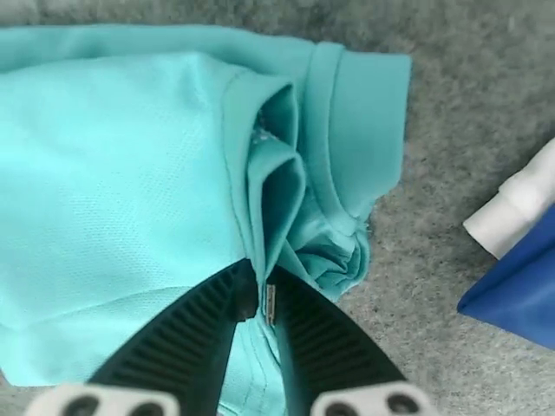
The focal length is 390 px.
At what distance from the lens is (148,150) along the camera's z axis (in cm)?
12.4

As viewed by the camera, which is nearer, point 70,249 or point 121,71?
point 121,71

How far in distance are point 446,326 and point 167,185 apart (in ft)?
0.505

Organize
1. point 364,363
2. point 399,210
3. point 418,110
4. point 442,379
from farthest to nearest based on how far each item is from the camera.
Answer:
point 442,379 → point 399,210 → point 418,110 → point 364,363

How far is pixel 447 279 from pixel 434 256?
15 mm

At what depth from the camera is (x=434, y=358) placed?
0.691 feet

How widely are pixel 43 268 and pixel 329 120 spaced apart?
0.119m

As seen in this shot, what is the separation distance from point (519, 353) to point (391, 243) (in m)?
0.104

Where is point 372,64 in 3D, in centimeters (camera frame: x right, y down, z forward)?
(2.5, -4.1, 11.2)

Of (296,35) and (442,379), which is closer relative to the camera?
(296,35)

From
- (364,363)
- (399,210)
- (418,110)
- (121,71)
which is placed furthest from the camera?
(399,210)

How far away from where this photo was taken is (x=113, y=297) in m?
0.153

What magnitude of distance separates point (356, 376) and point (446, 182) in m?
0.100

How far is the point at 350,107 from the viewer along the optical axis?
115mm

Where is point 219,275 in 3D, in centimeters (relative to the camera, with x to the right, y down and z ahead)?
(-2.0, 2.1, 12.2)

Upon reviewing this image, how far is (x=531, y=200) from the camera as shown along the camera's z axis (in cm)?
14.4

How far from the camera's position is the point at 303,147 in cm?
12.1

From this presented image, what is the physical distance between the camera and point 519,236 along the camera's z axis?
15.0cm

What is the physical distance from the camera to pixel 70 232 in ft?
0.465

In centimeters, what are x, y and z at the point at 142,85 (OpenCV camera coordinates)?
(-4.2, -3.6, 11.5)

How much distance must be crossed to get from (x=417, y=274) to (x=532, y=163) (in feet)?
0.222

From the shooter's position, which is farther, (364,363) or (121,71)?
(121,71)

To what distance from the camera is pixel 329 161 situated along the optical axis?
120 mm
